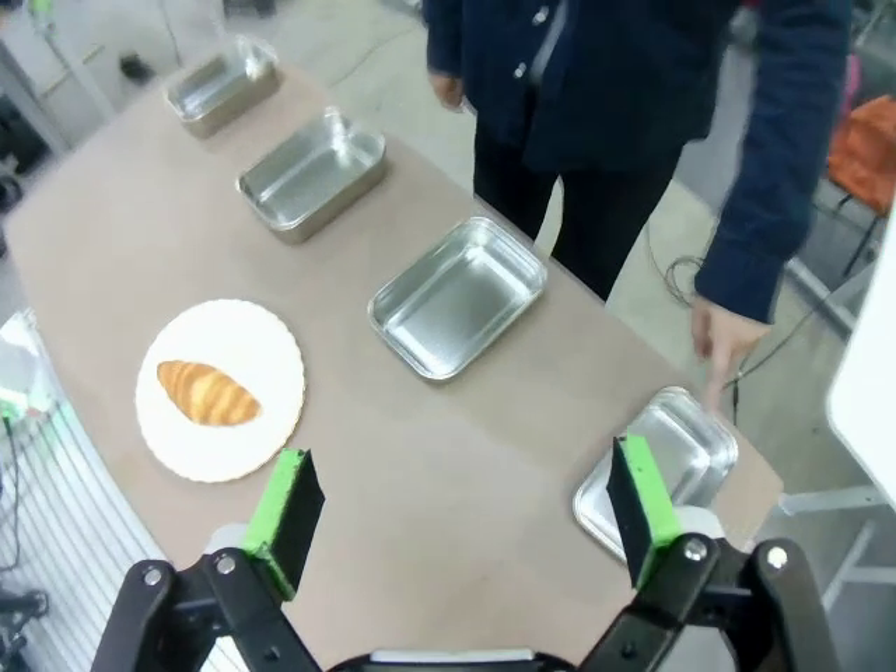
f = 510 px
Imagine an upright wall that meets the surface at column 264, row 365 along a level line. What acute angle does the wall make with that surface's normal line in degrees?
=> 7°
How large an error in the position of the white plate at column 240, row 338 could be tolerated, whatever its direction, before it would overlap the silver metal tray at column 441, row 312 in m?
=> 0.090 meters
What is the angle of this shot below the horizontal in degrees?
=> 70°
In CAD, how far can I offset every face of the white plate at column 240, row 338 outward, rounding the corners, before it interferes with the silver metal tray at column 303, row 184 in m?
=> 0.085 meters
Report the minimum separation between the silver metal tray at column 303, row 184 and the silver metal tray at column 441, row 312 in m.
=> 0.126 meters
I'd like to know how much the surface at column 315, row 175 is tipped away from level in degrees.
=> 2°
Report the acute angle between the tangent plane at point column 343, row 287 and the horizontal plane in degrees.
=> 0°
